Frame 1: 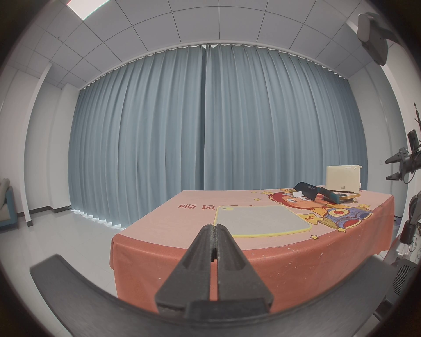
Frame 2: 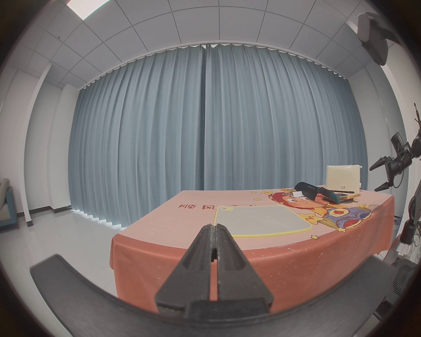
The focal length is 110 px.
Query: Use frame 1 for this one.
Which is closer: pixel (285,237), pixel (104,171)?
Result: It's pixel (285,237).
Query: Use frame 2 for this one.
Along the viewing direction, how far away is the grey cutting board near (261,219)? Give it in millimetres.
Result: Depth: 286 mm.
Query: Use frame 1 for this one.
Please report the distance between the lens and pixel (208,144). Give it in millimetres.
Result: The depth is 1202 mm.
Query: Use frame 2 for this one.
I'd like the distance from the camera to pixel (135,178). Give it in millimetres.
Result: About 1285 mm from the camera.
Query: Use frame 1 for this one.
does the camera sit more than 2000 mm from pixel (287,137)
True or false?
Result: False
